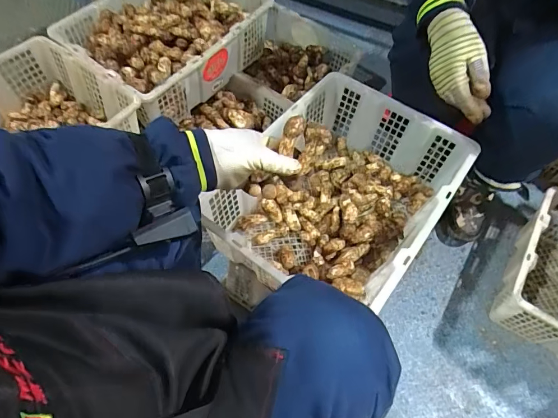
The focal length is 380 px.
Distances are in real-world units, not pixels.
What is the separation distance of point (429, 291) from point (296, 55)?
729mm

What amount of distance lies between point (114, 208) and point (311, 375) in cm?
24.3

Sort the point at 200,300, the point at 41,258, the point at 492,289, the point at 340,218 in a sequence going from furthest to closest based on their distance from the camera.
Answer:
the point at 492,289 > the point at 340,218 > the point at 200,300 > the point at 41,258

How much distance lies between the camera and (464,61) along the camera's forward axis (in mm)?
554

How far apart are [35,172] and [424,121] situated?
0.691 metres

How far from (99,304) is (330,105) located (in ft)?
2.096

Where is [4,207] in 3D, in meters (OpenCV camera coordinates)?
(-0.227, -0.002, 0.309)

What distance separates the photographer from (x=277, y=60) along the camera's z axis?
1088mm

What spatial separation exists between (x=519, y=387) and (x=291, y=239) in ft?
1.885

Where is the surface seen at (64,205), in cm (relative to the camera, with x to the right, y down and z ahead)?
(-19.1, -0.3, 33.4)

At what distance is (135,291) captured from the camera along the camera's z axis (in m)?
0.416

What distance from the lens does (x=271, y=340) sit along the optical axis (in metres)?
0.391

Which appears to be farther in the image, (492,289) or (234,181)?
(492,289)

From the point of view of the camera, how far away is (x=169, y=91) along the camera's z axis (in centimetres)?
80.4

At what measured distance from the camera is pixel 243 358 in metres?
0.389

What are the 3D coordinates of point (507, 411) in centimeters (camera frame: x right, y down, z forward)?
(46.7, 41.6, 80.2)

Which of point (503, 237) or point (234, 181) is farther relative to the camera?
point (503, 237)

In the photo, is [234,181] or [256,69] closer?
[234,181]

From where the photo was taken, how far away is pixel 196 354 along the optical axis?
410 mm

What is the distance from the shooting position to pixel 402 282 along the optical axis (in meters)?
0.932

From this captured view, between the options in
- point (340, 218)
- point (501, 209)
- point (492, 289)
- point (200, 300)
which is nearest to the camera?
point (200, 300)

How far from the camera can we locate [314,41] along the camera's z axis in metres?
1.173

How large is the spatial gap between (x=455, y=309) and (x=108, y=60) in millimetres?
947
